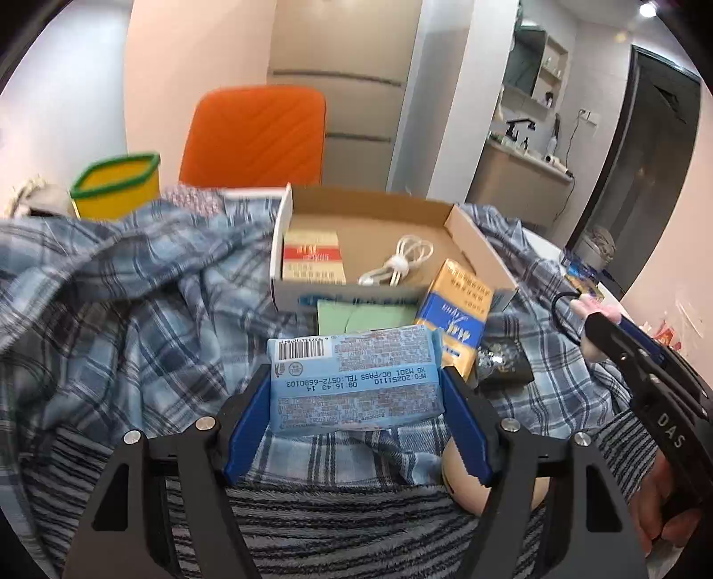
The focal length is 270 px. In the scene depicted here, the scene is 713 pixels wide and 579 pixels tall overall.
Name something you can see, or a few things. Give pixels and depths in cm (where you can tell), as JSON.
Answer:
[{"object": "yellow basket", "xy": [118, 185]}, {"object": "green pouch", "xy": [357, 314], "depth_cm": 21.0}, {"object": "plaid shirt", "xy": [134, 290], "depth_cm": 15.8}, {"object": "coiled white cable", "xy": [397, 265]}, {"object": "gold-and-blue packet", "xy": [455, 307], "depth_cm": 20.0}, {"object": "pale blue tissue pack", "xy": [352, 356], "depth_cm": 10.9}]

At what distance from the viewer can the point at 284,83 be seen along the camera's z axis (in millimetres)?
713

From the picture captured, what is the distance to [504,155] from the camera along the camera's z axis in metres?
1.110

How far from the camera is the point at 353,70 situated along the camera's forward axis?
2.376 feet

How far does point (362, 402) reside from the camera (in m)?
0.101

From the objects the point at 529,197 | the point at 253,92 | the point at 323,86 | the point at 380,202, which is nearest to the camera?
the point at 380,202

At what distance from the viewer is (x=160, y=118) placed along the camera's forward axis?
97.3 cm

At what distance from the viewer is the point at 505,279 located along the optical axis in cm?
26.6

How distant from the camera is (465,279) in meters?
0.210

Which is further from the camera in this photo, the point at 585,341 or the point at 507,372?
the point at 507,372

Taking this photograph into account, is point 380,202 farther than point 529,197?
No

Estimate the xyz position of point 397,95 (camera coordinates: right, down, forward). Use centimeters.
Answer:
(15.8, -76.2, 81.7)

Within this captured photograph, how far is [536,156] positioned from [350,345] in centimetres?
215.6

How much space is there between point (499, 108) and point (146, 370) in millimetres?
1520

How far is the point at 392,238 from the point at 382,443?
0.255 m

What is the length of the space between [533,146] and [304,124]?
6.197 ft

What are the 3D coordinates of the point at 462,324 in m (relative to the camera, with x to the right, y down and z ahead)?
(0.081, 0.021, 0.197)

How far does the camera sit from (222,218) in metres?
0.321
